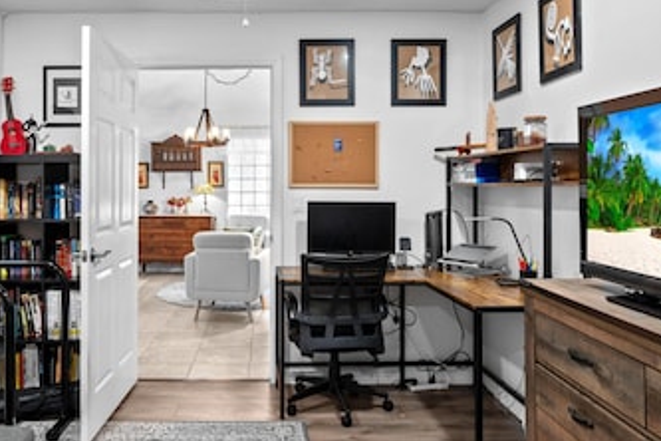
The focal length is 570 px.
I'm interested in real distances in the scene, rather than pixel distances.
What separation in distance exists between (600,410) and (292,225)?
2.35m

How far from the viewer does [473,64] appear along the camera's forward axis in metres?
3.92

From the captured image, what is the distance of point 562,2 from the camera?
112 inches

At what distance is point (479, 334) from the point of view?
9.21 ft

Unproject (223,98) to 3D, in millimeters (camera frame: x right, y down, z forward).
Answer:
(-1676, -1883, 8473)

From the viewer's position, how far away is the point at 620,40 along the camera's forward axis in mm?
2455

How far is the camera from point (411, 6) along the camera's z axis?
3.72 meters

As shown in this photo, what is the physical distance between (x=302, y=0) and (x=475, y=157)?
143 centimetres

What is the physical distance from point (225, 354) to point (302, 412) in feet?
3.96

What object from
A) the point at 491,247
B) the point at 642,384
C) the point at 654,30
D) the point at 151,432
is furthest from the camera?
the point at 491,247

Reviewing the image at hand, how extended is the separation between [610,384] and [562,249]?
1.19m

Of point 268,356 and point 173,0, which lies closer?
point 173,0

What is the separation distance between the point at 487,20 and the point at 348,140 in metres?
1.19

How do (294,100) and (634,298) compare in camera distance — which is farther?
(294,100)

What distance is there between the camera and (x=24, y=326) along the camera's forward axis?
318 cm

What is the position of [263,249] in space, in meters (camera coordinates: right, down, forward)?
(-0.87, 0.34, 7.01)

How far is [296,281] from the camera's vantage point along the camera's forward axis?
133 inches

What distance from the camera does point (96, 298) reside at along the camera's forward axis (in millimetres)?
2869

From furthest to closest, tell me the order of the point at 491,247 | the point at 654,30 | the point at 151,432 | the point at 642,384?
the point at 491,247
the point at 151,432
the point at 654,30
the point at 642,384

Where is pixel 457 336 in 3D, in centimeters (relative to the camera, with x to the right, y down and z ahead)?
(83, 77, 405)

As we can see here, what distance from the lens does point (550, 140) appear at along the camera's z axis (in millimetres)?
3052

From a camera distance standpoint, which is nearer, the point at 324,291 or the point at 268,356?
the point at 324,291

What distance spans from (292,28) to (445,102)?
3.76 ft
